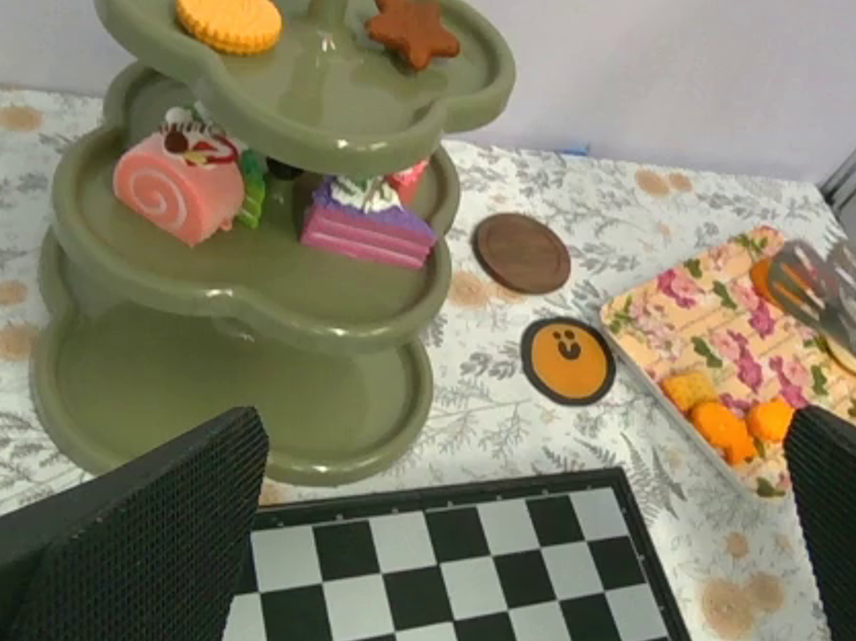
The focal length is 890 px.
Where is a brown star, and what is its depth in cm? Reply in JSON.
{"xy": [407, 29], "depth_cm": 45.0}
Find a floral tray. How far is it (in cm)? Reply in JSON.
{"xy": [692, 321], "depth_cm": 80.0}
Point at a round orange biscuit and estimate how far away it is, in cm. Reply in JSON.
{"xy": [226, 13], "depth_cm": 40.9}
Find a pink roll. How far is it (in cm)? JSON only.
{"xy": [183, 194], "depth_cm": 44.5}
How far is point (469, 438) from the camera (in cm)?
62.7
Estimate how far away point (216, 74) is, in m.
0.375
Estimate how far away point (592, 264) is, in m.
0.801
